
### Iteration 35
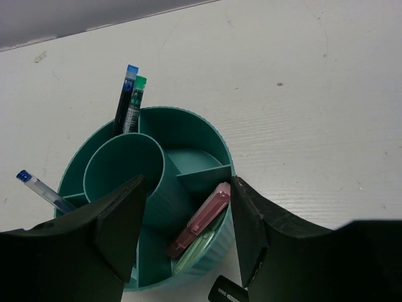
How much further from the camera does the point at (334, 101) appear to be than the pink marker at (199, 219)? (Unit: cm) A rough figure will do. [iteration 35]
10

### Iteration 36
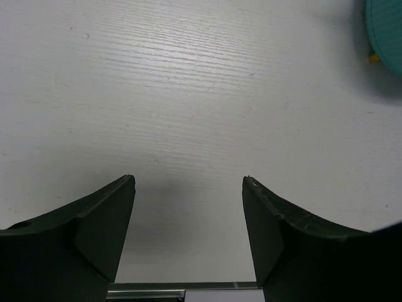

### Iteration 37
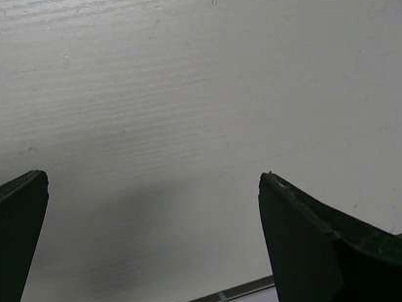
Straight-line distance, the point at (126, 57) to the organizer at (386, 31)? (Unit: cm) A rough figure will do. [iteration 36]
24
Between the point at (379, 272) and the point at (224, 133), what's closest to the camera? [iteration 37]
point at (379, 272)
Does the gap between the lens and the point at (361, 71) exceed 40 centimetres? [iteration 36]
No.
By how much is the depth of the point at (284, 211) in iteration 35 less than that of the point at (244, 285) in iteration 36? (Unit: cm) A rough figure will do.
19
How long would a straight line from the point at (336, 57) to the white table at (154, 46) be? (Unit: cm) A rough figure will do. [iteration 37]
13
